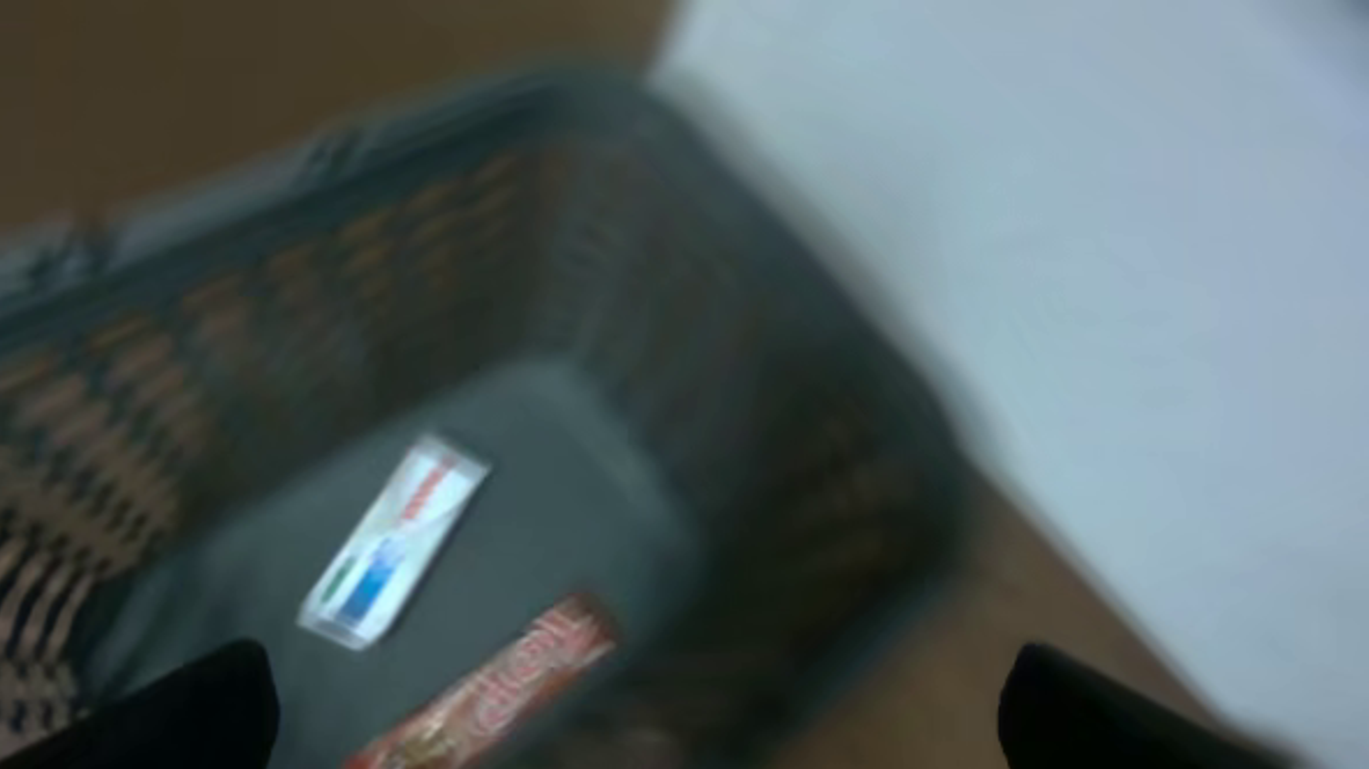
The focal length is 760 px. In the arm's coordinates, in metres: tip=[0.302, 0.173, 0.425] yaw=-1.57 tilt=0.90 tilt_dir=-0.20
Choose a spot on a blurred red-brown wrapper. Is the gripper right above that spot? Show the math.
Blurred red-brown wrapper: at (485, 693)
Going straight down, the gripper lands at: (466, 738)
Offset right in the picture ≈ 0.009 m
Offset up in the picture ≈ 0.025 m
Picture right, in the arm's axes = (cos(yaw), sin(yaw)) = (cos(-1.57), sin(-1.57)) = (0.001, -1.000)
Picture up, in the arm's axes = (-sin(yaw), cos(yaw)) = (1.000, 0.001)
Move = offset right * picture right + offset up * picture up = 0.009 * (0.001, -1.000) + 0.025 * (1.000, 0.001) = (0.025, -0.009) m
Goal = tip + move = (0.302, 0.173) + (0.025, -0.009) = (0.327, 0.164) m
Distance to move = sqrt(0.025^2 + (-0.009)^2) = 0.027 m
Lined up (within 0.02 m)? 0.027 >= 0.02, so no
